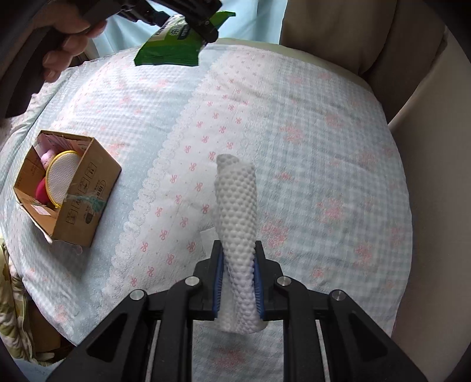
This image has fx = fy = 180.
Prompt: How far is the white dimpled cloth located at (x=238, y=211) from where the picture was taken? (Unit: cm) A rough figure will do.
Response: 11 cm

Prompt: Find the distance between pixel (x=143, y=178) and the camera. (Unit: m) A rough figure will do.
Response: 0.29 m

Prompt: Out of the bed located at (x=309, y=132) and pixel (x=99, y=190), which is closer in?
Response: pixel (x=99, y=190)

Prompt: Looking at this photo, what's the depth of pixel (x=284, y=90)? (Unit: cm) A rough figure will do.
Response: 36 cm

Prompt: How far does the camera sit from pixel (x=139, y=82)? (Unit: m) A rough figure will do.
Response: 0.39 m

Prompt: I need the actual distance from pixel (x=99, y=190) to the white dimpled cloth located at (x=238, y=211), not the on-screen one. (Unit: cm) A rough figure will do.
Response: 27 cm

